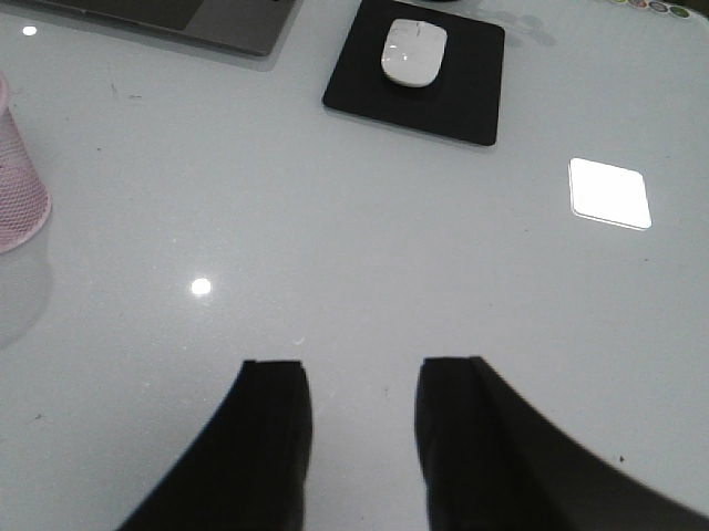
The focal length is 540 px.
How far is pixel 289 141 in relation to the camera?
0.468m

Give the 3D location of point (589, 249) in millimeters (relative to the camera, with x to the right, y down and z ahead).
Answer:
(191, -3, 439)

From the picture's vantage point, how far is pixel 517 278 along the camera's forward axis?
412mm

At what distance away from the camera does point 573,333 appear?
38.9 centimetres

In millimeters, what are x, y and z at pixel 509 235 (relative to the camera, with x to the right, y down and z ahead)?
(126, -14, 437)

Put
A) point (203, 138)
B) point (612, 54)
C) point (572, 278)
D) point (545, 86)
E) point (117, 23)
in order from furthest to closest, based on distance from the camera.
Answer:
1. point (612, 54)
2. point (545, 86)
3. point (117, 23)
4. point (203, 138)
5. point (572, 278)

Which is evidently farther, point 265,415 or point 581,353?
point 581,353

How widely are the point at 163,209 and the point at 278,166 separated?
9.8 centimetres

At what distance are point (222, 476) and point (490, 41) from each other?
24.09 inches

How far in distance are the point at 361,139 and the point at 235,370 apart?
23.7cm

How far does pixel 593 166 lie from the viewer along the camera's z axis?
50.0cm

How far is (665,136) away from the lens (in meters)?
0.542

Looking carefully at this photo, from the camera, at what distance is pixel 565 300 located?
40.5cm

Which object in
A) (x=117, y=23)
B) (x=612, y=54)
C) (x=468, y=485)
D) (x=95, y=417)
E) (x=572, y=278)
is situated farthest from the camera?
(x=612, y=54)

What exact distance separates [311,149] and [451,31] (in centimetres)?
25.2

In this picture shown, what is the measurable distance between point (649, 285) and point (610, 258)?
3.4 centimetres

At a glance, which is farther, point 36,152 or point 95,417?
point 36,152

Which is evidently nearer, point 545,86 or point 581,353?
point 581,353

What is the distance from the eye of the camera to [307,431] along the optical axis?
100 mm

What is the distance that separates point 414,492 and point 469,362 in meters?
0.235

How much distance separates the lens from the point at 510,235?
437 mm

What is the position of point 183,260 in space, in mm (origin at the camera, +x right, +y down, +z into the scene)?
(-117, 5, 382)

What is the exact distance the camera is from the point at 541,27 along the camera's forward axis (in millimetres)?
635
